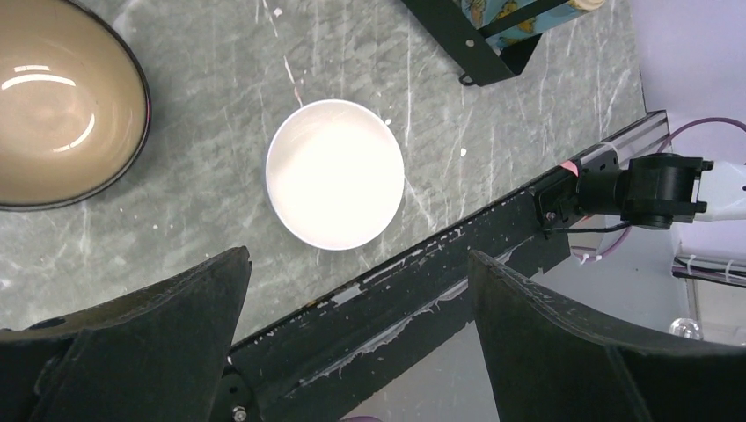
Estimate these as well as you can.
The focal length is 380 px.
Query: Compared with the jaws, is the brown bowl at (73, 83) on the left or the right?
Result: left
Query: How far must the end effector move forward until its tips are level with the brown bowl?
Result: 0.145 meters
